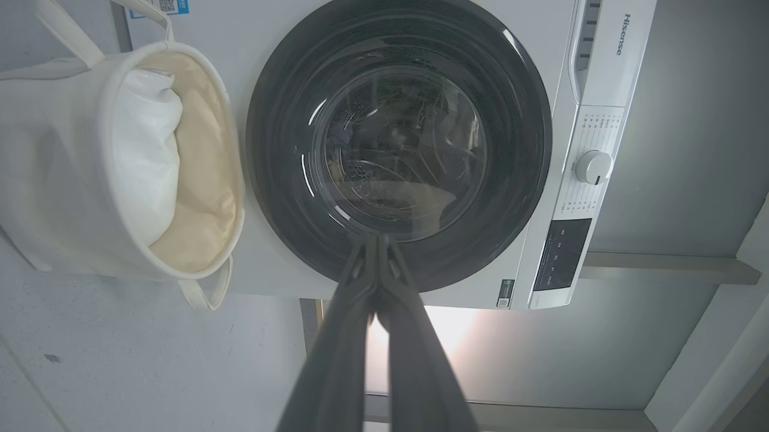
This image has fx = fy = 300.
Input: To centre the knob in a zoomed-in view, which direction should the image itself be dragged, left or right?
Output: left
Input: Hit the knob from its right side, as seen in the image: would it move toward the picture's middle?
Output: yes
